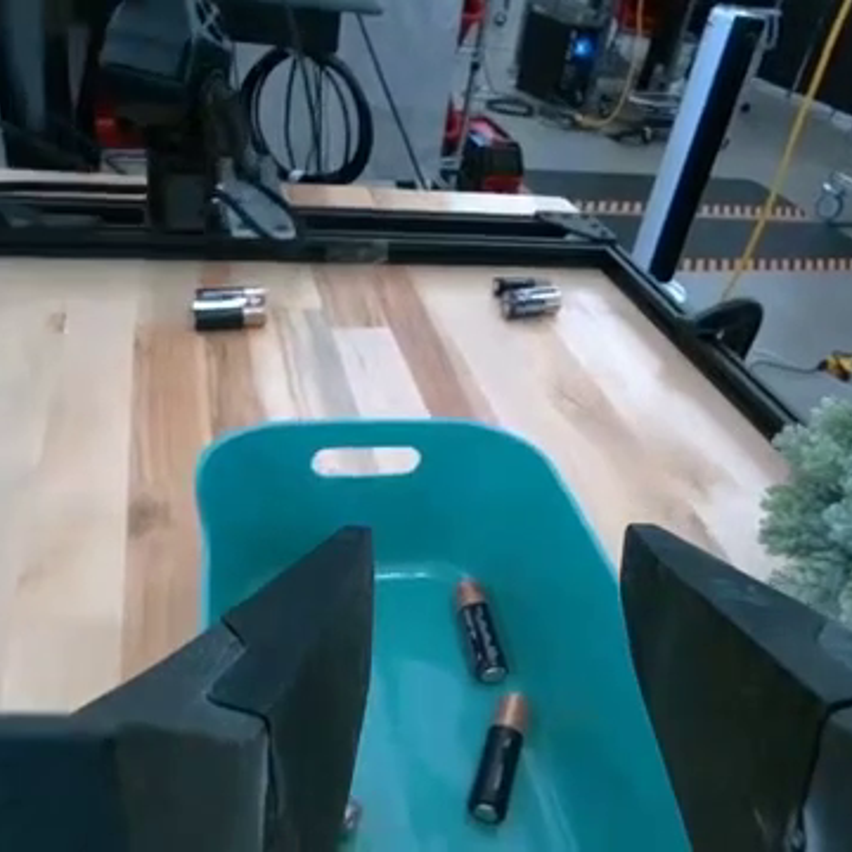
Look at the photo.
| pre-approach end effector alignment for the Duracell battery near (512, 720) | Right by 2.5cm / down by 15.1cm |
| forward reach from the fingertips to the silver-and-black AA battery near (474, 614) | 19.0cm |
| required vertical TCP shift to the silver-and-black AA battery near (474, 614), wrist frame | Down by 13.7cm |
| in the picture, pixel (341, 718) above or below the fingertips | Below |
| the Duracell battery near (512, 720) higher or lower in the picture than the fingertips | Lower |
